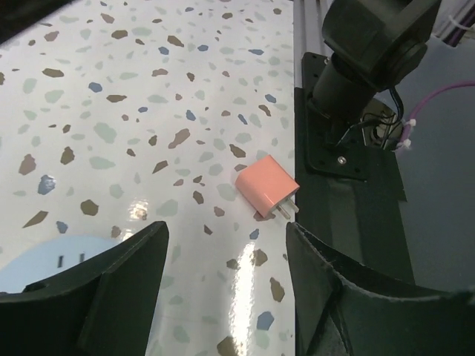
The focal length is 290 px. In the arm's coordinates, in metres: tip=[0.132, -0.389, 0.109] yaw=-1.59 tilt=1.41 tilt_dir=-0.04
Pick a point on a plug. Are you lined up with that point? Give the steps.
Plug: at (267, 186)
Where the gripper would land if lowered straight down: (208, 277)
Error right in the picture ≈ 0.046 m
Error up in the picture ≈ 0.076 m
Picture right, in the arm's axes = (cos(yaw), sin(yaw)) = (cos(-1.59), sin(-1.59)) = (-0.019, -1.000)
Picture up, in the arm's axes = (-sin(yaw), cos(yaw)) = (1.000, -0.019)
Move = error right * picture right + error up * picture up = 0.046 * (-0.019, -1.000) + 0.076 * (1.000, -0.019) = (0.075, -0.047) m
New position = tip + move = (0.132, -0.389) + (0.075, -0.047) = (0.207, -0.436) m
Length of the move = sqrt(0.075^2 + (-0.047)^2) = 0.089 m
Lined up (within 0.02 m)? 0.089 >= 0.02, so no
